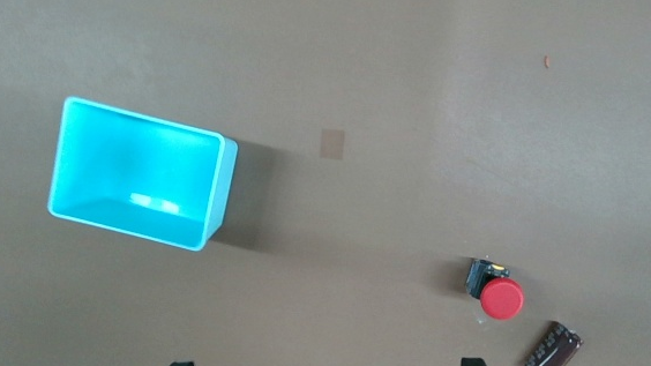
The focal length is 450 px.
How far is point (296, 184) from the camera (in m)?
0.462
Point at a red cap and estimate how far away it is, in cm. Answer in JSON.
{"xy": [502, 297], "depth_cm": 39.6}
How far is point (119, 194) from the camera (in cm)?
46.4
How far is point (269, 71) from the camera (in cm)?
44.7
